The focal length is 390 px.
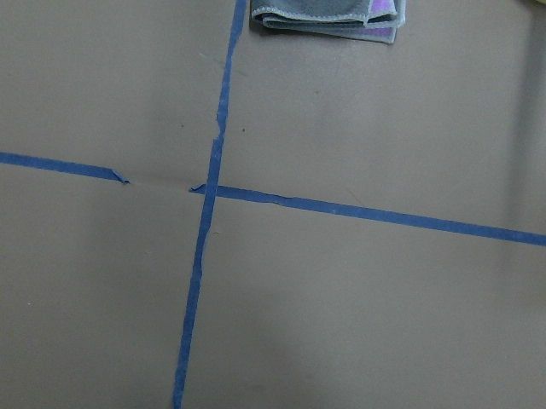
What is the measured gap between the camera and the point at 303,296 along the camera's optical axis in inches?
14.07

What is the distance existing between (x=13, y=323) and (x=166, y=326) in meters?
0.138

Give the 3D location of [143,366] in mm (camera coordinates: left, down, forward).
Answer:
(118, 148, 356)

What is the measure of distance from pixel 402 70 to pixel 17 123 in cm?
35.0

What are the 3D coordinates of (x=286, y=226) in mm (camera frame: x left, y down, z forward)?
(-11, 21, 357)

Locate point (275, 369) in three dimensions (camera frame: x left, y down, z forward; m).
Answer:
(-0.002, 0.151, 0.357)

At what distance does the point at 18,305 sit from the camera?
354 millimetres

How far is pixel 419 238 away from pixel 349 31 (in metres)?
0.197

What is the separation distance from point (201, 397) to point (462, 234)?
0.279 meters

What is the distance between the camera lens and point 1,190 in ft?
1.158

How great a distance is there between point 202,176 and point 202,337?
0.146 m

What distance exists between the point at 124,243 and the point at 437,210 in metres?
0.285

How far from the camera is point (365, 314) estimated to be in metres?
0.358

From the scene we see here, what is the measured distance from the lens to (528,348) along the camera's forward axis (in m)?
0.360

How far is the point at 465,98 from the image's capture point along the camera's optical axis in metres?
0.358

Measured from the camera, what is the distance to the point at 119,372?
35.5 centimetres

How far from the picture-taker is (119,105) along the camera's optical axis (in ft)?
1.161

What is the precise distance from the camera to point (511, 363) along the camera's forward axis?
360 millimetres
